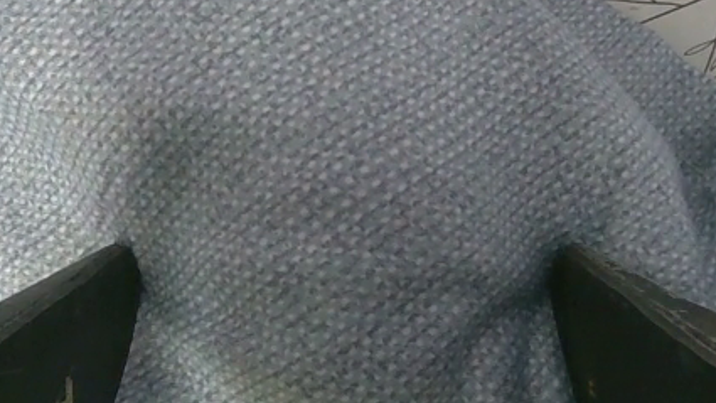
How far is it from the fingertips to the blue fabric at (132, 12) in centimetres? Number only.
6.5

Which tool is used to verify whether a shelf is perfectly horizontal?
A spirit level.

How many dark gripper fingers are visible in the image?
Two dark gripper fingers are visible.

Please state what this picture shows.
The picture shows a close view of a greyish-blue textured cloth, with the dark fingers of a gripper at the lower left and lower right.

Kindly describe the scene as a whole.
A woven-looking, greyish-blue fabric with soft folds fills nearly the entire view. Two dark gripper fingers reach in from the lower corners and press against the cloth. A pale surface marked with thin dark lines is visible in the upper right corner.

